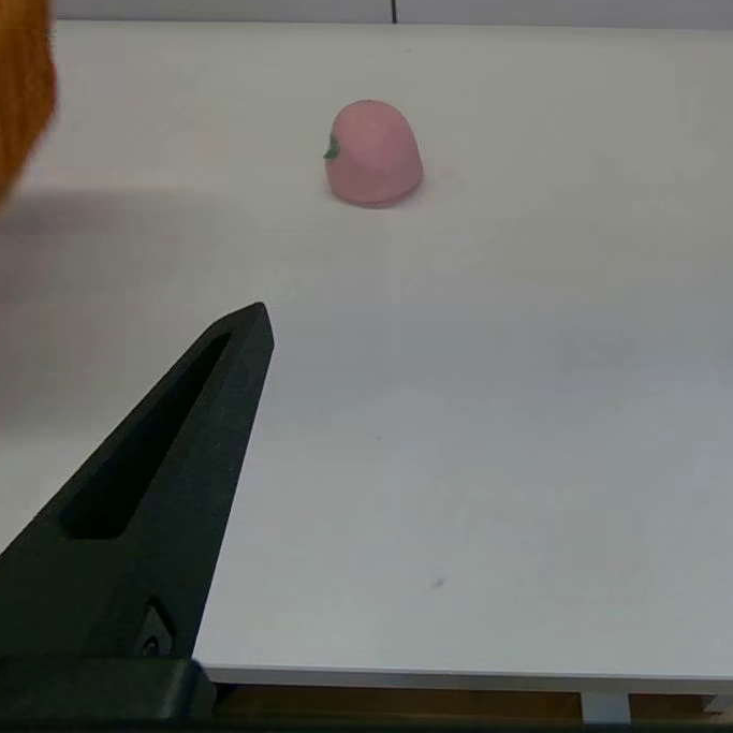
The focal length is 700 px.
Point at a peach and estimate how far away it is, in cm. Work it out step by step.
Location: (372, 154)
Edge pixels: (357, 101), (383, 207)
Size in the image = √((383 - 357)² + (207 - 101)²) = 109 px
Physical size ≈ 6.9 cm
Distance from the camera = focal length · physical size / size in the image = 700 · 6.9 / 109 = 44.3 cm
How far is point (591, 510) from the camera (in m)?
0.29
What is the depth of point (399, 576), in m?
0.27
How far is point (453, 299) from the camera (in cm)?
38.8
